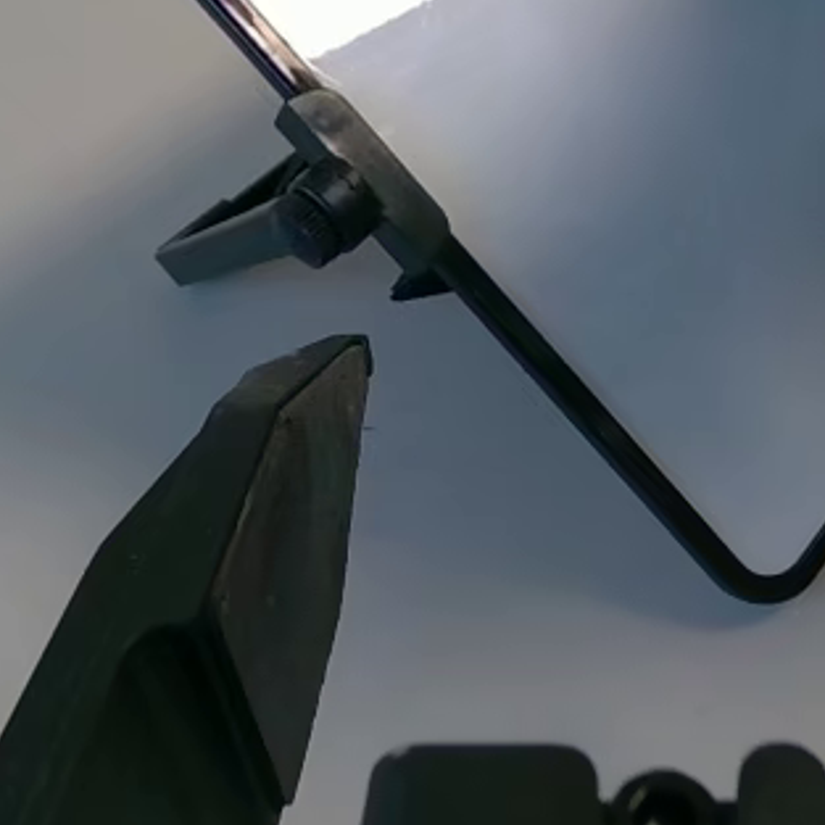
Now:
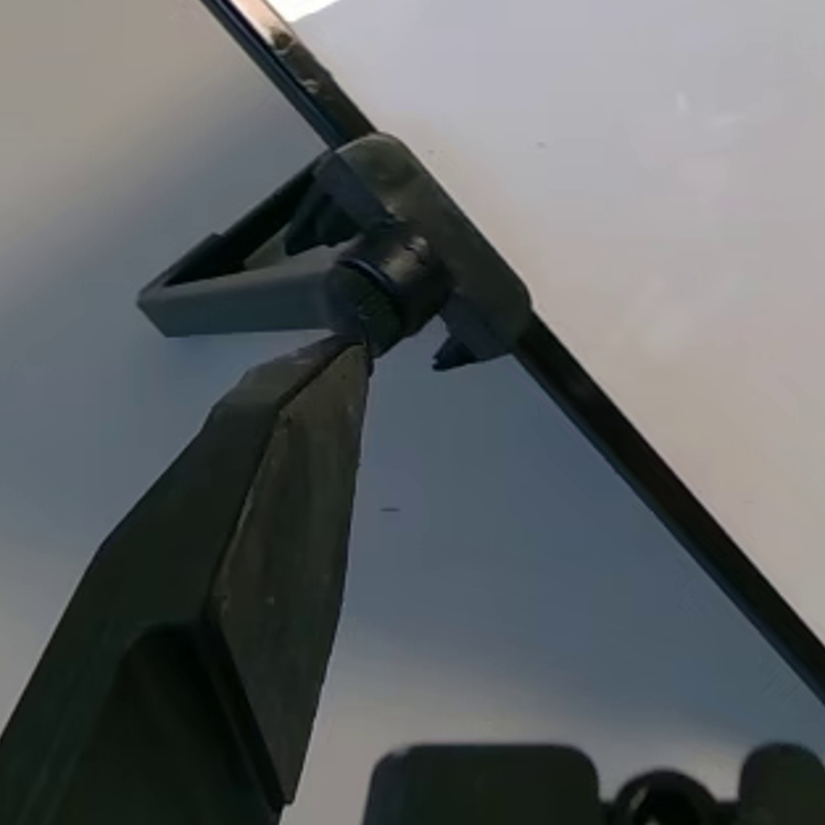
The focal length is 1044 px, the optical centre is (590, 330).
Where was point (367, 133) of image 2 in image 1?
[315, 90]
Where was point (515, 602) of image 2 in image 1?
[471, 510]
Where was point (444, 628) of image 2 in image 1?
[408, 531]
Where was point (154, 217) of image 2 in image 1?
[165, 185]
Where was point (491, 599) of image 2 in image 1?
[450, 508]
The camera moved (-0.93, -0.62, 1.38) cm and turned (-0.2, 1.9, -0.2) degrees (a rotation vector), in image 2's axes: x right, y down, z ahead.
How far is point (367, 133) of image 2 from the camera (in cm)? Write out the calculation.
In image 1: (315, 90)
Lens distortion: small
With the camera's turn undone = (315, 90) rotated by (0.2, -1.9, 0.2) degrees = (278, 83)
Parallax in x = 278 − 367 = -89 px
Pixels from centre = 278 − 590 = -312 px
Depth = (focal length × move right − pixels from centre × move ahead) ÷ parallax = (1044 × (-0.93) − (-312) × 1.38) ÷ (-89) = (-970.92 − (-430.56)) ÷ (-89) = -540.36 ÷ (-89) = 6.1 cm
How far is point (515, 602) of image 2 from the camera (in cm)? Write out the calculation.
In image 1: (471, 510)
Lens distortion: small
With the camera's turn undone = (471, 510) rotated by (0.2, -1.9, 0.2) degrees = (435, 507)
Parallax in y = 507 − 602 = -95 px
Pixels from centre = 507 − 330 = 177 px
Depth = (focal length × move down − pixels from centre × move ahead) ÷ parallax = (1044 × (-0.62) − 177 × 1.38) ÷ (-95) = (-647.28 − 244.26) ÷ (-95) = -891.54 ÷ (-95) = 9.4 cm
